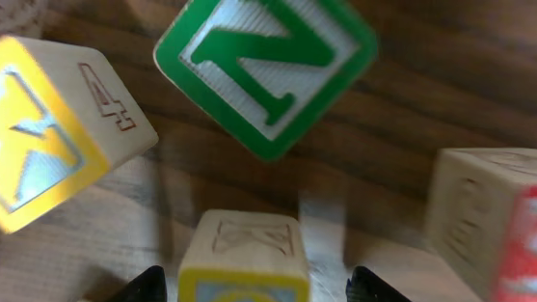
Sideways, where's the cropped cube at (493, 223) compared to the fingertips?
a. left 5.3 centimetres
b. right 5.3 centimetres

b

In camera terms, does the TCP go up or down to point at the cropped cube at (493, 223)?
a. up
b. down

a

